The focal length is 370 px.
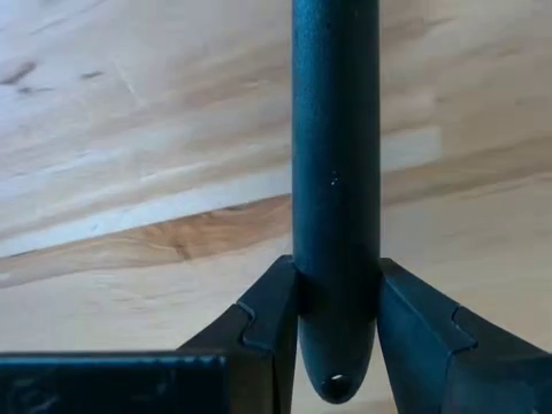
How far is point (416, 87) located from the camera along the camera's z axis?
0.264 feet

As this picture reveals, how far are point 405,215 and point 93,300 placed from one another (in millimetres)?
109

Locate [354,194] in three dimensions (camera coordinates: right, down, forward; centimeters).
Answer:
(1.6, -0.2, 7.6)

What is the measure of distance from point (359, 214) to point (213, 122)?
0.043 m

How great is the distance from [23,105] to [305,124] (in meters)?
0.077

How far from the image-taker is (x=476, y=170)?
0.087 metres

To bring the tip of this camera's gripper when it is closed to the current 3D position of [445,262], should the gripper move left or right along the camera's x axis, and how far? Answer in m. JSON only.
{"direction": "right", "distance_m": 0.031}

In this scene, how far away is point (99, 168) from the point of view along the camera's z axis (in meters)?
0.106

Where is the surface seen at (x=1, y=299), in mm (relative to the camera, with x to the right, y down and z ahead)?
(-102, 34, 143)

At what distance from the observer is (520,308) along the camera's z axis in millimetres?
103

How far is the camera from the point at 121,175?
10.6 cm

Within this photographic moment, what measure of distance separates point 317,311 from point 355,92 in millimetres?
48

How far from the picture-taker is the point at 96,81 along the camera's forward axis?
0.308 feet

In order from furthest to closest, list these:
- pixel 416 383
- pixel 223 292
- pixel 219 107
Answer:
pixel 223 292 → pixel 219 107 → pixel 416 383

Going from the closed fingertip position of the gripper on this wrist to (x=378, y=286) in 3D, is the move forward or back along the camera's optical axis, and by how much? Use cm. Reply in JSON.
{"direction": "back", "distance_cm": 2.1}

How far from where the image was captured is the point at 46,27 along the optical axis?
3.53 inches

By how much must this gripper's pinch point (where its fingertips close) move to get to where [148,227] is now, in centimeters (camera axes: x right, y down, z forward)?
(-5.4, -1.4, 0.4)

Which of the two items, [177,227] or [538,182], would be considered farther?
[177,227]

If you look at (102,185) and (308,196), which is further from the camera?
(102,185)

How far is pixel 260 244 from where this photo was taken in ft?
0.357

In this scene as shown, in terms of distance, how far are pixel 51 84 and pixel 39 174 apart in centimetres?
2.8

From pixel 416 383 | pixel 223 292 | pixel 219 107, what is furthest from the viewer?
pixel 223 292

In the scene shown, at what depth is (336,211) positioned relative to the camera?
7.7 cm

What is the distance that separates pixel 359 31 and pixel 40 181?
0.321 feet

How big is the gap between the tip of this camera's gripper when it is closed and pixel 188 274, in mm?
45

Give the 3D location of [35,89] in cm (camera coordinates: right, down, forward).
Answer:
(-6.1, -3.0, 9.8)

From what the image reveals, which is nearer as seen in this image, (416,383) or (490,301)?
(416,383)
